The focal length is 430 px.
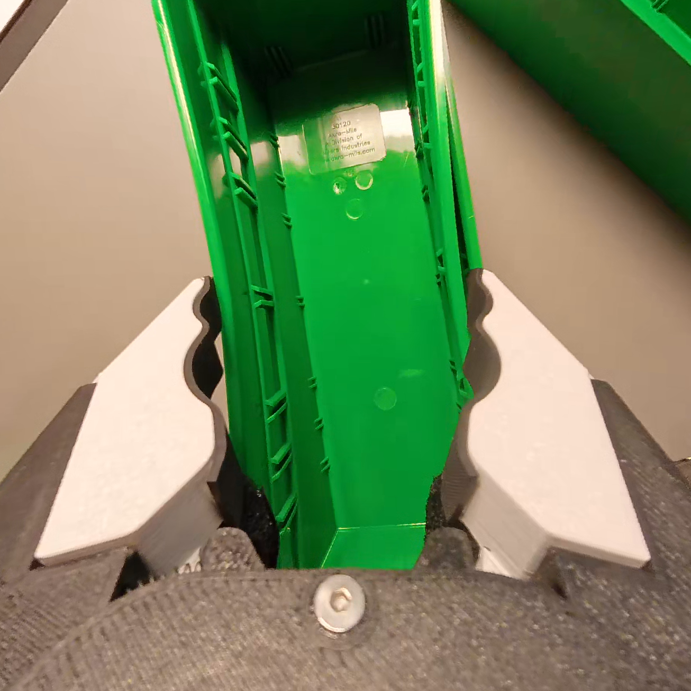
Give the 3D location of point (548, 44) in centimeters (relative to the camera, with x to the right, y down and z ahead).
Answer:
(11.4, -16.9, 22.8)

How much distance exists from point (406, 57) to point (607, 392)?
19.0cm

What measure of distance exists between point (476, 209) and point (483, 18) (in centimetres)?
11.5

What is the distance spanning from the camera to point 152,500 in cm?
6.7

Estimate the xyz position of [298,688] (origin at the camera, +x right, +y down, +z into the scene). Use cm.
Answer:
(-0.5, 3.5, 4.6)

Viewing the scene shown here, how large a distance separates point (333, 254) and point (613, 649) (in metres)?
0.188

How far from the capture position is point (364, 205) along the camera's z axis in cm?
21.0

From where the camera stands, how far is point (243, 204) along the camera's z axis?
0.169 meters

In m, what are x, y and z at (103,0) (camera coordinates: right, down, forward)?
(-0.166, -0.237, 0.273)

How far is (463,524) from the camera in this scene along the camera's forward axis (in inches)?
2.98

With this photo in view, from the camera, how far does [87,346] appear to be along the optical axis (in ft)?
1.022

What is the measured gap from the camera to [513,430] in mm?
78

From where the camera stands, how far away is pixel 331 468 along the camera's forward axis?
0.227m

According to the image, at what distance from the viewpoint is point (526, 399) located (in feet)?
0.278

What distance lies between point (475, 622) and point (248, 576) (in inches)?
1.08

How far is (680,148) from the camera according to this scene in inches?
8.72
